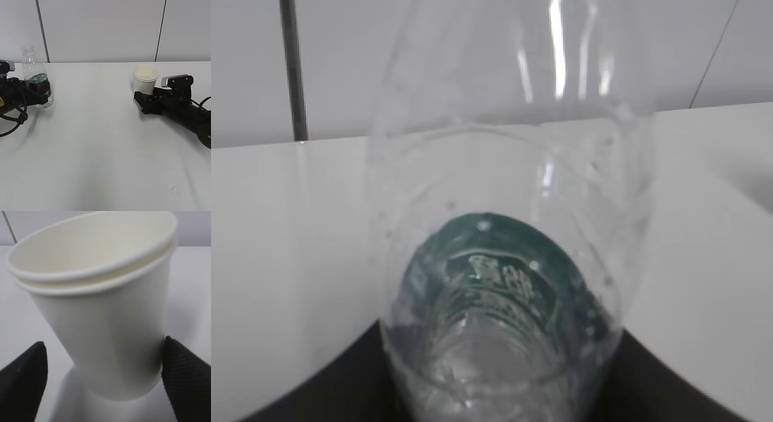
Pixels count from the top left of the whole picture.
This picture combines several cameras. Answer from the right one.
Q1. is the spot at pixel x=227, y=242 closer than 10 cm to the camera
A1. No.

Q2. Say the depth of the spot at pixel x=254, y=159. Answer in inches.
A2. 10.3 in.

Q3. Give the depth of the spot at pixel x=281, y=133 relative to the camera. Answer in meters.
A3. 0.289 m.

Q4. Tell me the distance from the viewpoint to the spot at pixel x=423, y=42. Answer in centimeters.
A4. 30.6 cm.

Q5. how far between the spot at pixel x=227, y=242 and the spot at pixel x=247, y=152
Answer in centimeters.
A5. 8.4 cm.

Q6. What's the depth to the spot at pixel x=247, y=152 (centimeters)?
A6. 26.8 cm.

